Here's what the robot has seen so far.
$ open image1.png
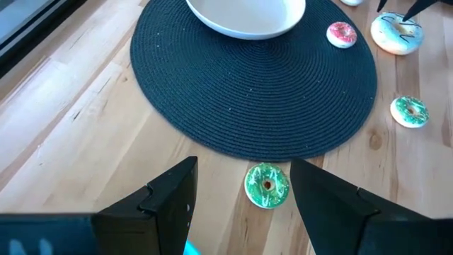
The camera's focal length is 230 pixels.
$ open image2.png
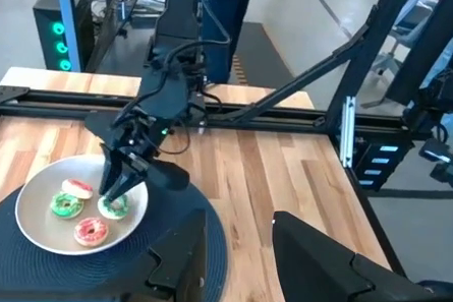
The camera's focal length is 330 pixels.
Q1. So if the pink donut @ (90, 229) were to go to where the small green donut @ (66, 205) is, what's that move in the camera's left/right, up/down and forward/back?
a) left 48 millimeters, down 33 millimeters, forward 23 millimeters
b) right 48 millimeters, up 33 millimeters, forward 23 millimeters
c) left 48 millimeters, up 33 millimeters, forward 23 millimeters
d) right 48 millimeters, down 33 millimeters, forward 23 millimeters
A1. c) left 48 millimeters, up 33 millimeters, forward 23 millimeters

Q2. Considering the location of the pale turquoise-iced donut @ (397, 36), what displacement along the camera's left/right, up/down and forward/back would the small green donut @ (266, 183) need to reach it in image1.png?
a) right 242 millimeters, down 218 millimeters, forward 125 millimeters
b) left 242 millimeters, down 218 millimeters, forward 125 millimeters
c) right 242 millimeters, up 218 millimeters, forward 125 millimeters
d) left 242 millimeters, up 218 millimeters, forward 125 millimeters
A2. c) right 242 millimeters, up 218 millimeters, forward 125 millimeters

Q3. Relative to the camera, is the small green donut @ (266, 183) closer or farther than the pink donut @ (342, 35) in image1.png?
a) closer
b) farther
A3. a) closer

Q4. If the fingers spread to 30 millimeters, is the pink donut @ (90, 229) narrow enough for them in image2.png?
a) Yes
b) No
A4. b) No

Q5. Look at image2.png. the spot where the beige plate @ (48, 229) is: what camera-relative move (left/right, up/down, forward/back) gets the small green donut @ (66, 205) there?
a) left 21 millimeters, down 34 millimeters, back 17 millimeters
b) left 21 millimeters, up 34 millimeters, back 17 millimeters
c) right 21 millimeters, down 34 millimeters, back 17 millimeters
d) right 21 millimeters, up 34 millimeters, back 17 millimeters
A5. a) left 21 millimeters, down 34 millimeters, back 17 millimeters

